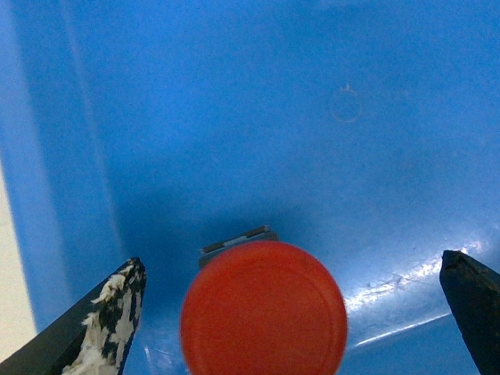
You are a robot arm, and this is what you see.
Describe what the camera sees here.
A round red object with a dark grey part behind it sits near the bottom of the view, on a smooth blue surface that looks like the inside of a tray or bin. Two dark gripper fingers reach in from the lower left and lower right, and the left one has pale worn patches.
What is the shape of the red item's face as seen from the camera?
Round, like a disc
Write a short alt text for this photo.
A red, button-like object on a blue surface between two dark gripper fingers.
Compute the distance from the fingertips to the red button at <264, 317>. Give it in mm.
~25 millimetres
